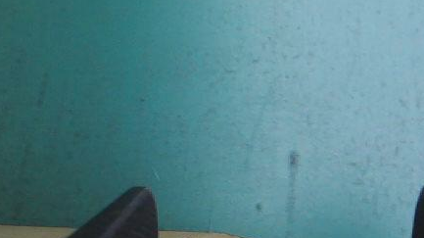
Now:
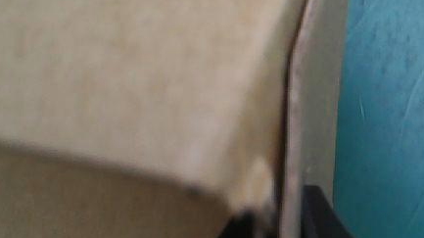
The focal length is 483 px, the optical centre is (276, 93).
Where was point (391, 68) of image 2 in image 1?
[174, 137]
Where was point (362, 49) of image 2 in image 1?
[152, 129]
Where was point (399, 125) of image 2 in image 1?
[187, 176]
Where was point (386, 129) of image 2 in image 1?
[179, 181]
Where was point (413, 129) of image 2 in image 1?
[198, 176]
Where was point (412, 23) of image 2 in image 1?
[182, 103]
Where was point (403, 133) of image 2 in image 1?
[192, 180]
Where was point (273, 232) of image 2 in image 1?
on the gripper
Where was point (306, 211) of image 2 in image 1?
on the gripper
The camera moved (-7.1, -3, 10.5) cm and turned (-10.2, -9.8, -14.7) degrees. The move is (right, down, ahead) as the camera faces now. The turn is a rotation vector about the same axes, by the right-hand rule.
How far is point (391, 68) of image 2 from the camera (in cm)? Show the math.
In image 1: (174, 137)
Lens distortion: small
With the camera's turn undone = (174, 137) rotated by (10.2, 9.8, 14.7) degrees = (260, 35)
Disparity in x = 260 - 391 = -131 px
Pixels from centre = 260 - 276 = -16 px
Depth = (focal length * move right - pixels from centre * move ahead) / disparity = (483 * (-7.1) - (-16) * 10.5) / (-131) = (-3429.3 - (-168)) / (-131) = -3261.3 / (-131) = 24.9 cm
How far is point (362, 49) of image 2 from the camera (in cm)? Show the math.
In image 1: (152, 129)
Lens distortion: small
With the camera's turn undone = (152, 129) rotated by (10.2, 9.8, 14.7) degrees = (242, 22)
Disparity in x = 242 - 362 = -120 px
Pixels from centre = 242 - 276 = -34 px
Depth = (focal length * move right - pixels from centre * move ahead) / disparity = (483 * (-7.1) - (-34) * 10.5) / (-120) = (-3429.3 - (-357)) / (-120) = -3072.3 / (-120) = 25.6 cm
